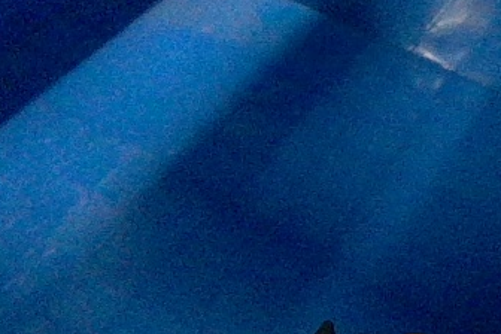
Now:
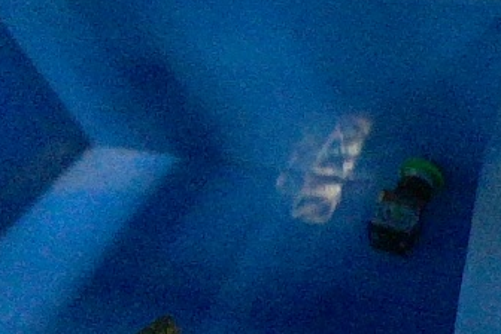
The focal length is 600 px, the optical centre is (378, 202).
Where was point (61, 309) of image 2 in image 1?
[130, 202]
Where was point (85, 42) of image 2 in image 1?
out of view
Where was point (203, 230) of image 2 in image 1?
[333, 138]
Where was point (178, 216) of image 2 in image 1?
[303, 107]
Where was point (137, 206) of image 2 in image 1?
[253, 75]
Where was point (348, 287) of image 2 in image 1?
out of view
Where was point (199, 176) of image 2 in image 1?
[340, 52]
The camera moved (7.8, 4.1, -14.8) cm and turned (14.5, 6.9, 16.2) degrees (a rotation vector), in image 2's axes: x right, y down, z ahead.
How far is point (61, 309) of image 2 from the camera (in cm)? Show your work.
Same point in image 1: (130, 202)
Lens distortion: small
Without the rotation = (130, 202) rotated by (-14.5, -6.9, -16.2) degrees = (60, 450)
Disparity in y = 450 - 309 = 141 px
Pixels from centre = 450 - 202 = 248 px
Depth = (focal length · move down - pixels from centre · move ahead) / disparity = (600 · 4.1 - 248 · (-14.8)) / 141 = (2460 - (-3670.4)) / 141 = 6130.4 / 141 = 43.5 cm
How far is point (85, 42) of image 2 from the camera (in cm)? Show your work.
Same point in image 1: out of view, so can't triangulate
Depth by eye ≈ 50.3 cm
